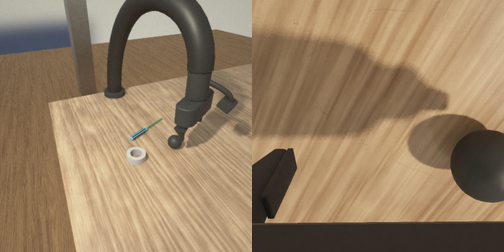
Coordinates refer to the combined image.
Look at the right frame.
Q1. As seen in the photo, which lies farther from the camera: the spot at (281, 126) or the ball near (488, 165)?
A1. the spot at (281, 126)

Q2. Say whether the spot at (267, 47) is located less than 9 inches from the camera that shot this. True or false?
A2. true

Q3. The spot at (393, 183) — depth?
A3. 7 inches

